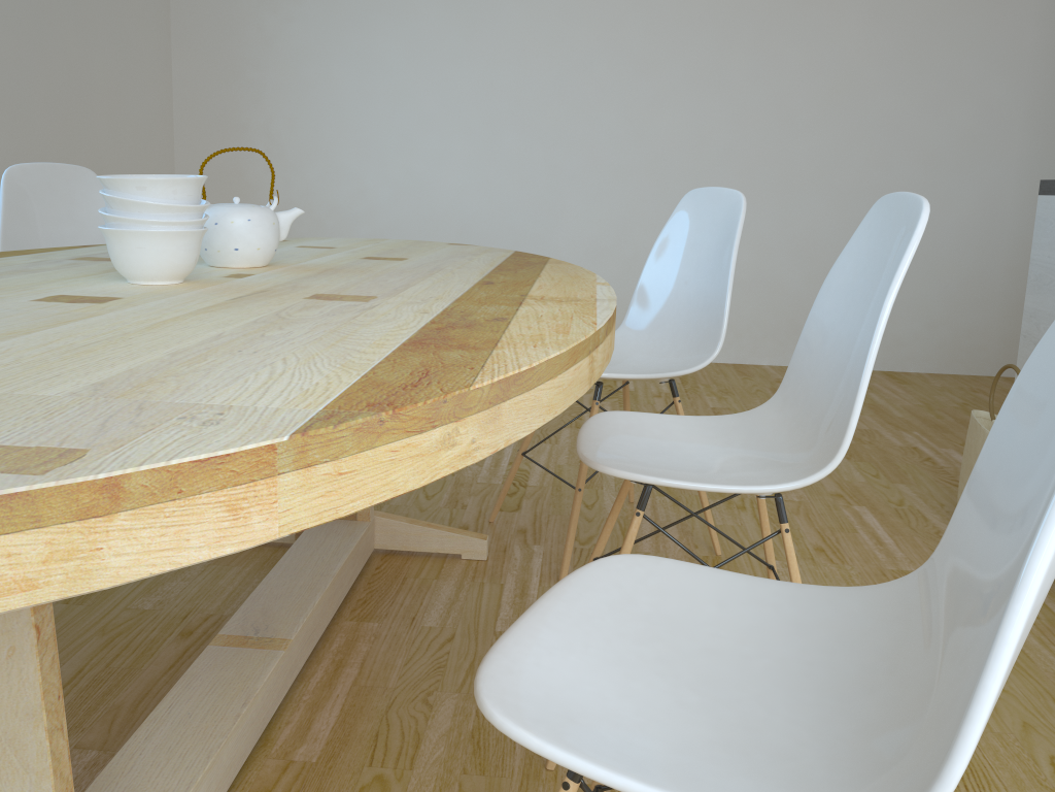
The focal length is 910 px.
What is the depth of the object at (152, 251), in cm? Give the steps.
Edge pixels: (99, 227), (205, 229)
Actual span ~ 15.9 cm
Apparent span = sqrt((205 - 99)**2 + (229 - 227)**2) = 106 px
Distance = focal length * actual span / apparent span = 910 * 15.9 / 106 = 136.5 cm
